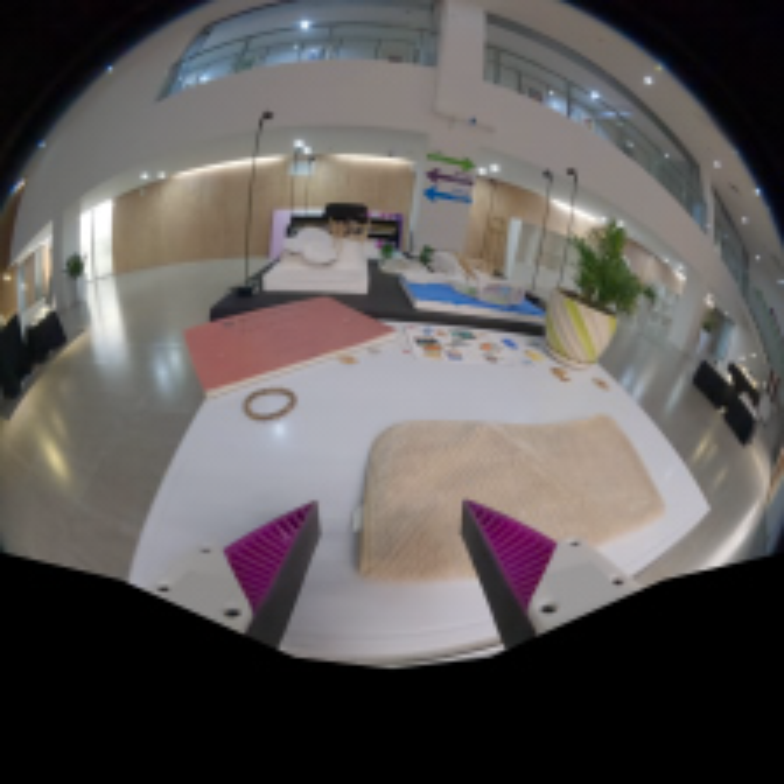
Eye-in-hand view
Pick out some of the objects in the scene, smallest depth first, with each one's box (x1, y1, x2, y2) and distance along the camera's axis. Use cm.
1. beige knitted cloth: [360, 416, 665, 581], 30.0 cm
2. pink board: [186, 298, 396, 396], 47.4 cm
3. green potted plant: [546, 220, 654, 368], 53.6 cm
4. striped plant pot: [546, 290, 616, 368], 55.1 cm
5. blue folded cloth: [406, 280, 546, 315], 90.1 cm

